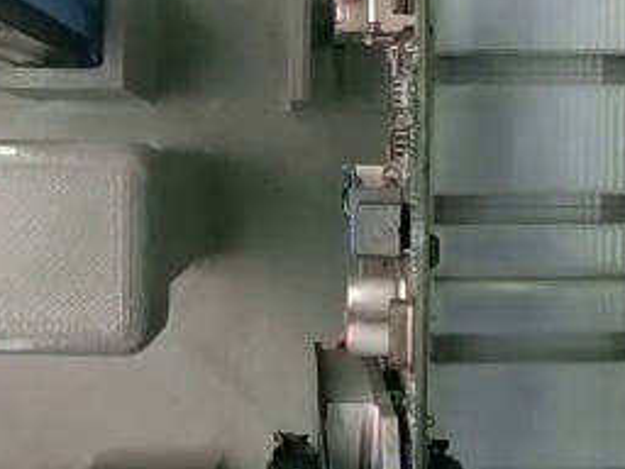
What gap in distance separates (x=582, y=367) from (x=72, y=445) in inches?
5.71

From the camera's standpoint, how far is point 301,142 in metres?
0.266

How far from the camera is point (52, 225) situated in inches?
4.99

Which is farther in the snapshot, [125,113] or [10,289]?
[125,113]

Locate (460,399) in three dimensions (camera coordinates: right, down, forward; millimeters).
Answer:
(42, 47, 276)

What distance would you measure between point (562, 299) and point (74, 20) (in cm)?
15.3

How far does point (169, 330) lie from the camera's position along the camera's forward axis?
270 millimetres

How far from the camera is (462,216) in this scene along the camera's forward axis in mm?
273

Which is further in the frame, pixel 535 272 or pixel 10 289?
pixel 535 272

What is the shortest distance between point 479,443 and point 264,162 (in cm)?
10.1

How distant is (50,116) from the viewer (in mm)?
263

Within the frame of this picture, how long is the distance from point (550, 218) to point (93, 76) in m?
0.132

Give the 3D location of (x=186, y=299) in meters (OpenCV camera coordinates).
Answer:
(-0.035, 0.018, 0.269)

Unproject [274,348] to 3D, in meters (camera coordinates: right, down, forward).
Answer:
(-0.010, 0.031, 0.271)

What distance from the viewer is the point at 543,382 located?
275mm

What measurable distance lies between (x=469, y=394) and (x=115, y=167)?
17.4 cm

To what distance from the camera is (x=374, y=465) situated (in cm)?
13.7

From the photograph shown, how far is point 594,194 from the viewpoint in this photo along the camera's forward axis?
0.889ft

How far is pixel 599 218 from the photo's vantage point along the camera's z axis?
27.2 centimetres

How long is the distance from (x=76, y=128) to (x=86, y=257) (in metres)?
0.144
